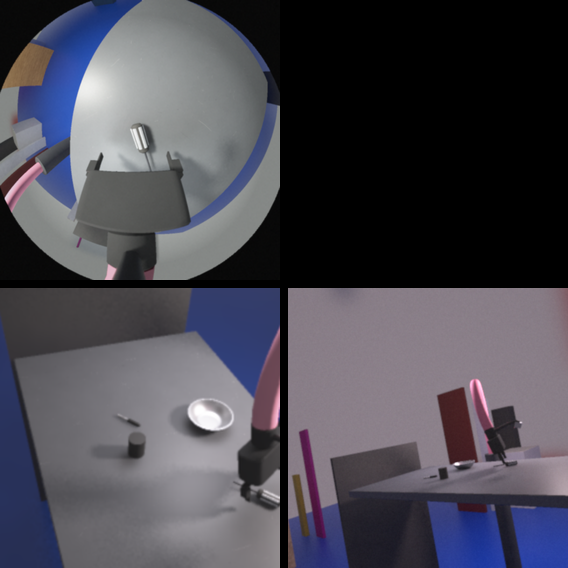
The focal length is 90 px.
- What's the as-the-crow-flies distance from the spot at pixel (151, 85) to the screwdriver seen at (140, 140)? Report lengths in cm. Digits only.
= 9.0
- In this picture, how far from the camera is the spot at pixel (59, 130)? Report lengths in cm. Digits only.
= 104.5
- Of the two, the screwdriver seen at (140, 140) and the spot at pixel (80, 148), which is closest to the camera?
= screwdriver seen at (140, 140)
